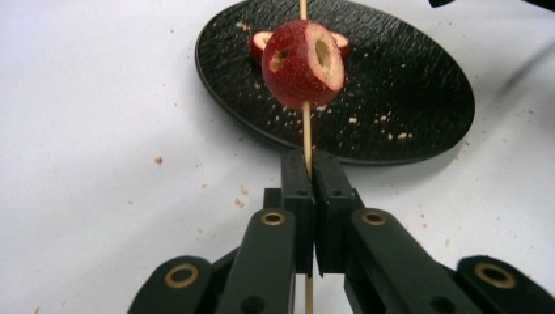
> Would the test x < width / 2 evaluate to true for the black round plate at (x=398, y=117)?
no
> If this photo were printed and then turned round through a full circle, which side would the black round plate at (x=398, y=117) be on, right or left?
right
